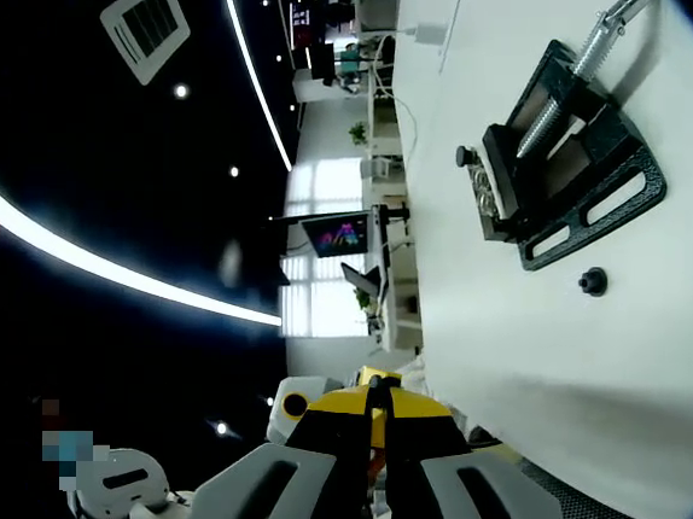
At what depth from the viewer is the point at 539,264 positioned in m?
0.16

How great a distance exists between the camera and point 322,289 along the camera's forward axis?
4.55 m

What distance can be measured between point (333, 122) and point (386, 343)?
15.332 ft

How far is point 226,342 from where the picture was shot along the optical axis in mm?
2973

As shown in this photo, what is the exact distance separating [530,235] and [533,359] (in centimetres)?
10.9

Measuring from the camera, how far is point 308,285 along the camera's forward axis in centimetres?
458.7

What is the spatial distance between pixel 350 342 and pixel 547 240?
14.339ft

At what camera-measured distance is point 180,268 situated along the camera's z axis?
2272 mm

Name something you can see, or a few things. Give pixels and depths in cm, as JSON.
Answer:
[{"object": "grey stopper", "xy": [465, 155], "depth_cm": 17.6}, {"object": "dark vise", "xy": [569, 170], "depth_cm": 9.9}]

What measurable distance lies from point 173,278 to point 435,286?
2.56 metres

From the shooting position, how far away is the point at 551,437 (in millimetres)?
117

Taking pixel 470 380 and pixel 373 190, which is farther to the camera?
pixel 373 190

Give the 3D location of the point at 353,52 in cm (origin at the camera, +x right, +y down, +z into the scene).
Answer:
(1.2, -311.5, 292.1)

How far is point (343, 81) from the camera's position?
137.86 inches

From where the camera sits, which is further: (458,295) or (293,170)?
(293,170)

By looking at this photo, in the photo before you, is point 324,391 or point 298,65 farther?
point 298,65

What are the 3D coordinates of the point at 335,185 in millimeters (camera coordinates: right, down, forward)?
(-232, -1415, 4749)

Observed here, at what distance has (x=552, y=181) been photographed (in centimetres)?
11.6
